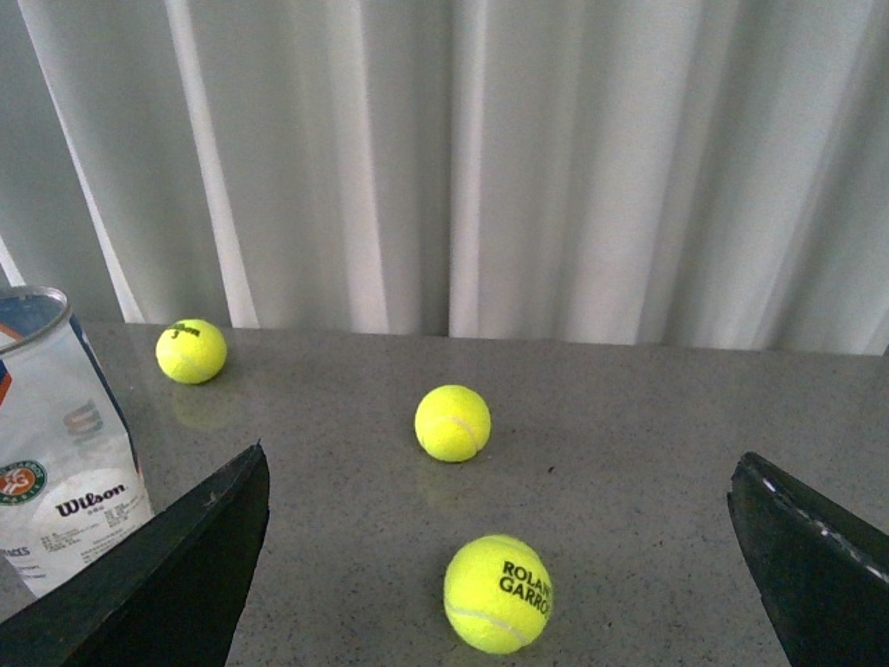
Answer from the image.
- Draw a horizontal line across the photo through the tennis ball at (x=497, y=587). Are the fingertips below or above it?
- Above
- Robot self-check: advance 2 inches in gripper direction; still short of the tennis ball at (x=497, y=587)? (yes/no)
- Yes
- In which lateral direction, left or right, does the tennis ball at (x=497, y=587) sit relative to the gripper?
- Right
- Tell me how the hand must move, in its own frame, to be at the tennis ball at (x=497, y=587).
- Right 0.9 inches, down 8.5 inches, forward 5.2 inches
